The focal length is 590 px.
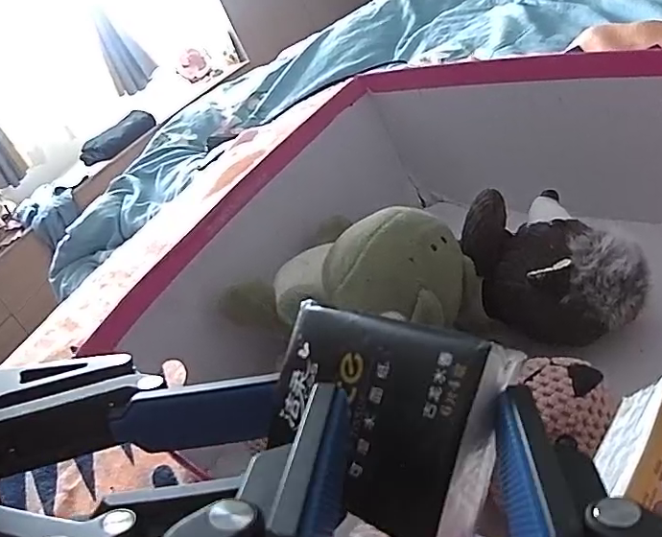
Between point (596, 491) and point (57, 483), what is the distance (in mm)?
386

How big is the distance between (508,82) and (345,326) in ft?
0.66

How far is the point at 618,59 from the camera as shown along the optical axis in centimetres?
23.4

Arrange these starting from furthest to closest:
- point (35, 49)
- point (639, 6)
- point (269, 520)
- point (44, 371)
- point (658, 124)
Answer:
point (35, 49) > point (639, 6) > point (658, 124) > point (44, 371) > point (269, 520)

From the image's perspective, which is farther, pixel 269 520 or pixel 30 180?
pixel 30 180

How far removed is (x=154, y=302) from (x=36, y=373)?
10.2 cm

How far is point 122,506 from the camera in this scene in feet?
0.37

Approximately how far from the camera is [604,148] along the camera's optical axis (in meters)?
0.27

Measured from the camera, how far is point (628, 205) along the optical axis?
0.29 m

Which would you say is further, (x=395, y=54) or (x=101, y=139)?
(x=101, y=139)

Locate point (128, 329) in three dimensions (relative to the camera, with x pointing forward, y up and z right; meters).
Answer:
(0.276, -0.029, -0.099)

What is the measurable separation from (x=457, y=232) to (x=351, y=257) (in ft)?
0.45

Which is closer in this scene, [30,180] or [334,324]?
[334,324]

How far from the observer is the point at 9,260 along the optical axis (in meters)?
1.96

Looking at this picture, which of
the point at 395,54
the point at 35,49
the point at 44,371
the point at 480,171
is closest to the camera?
the point at 44,371

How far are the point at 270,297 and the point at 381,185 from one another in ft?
0.42

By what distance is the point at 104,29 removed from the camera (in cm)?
227.7

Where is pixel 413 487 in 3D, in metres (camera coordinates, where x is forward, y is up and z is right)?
(0.117, -0.046, 0.016)

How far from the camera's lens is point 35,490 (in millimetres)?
368

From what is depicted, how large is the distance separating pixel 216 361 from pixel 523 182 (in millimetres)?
201

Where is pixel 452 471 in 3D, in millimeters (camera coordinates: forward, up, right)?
(112, -41, 24)

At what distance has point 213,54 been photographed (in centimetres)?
256.5

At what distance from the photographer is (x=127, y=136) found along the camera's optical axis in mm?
2272
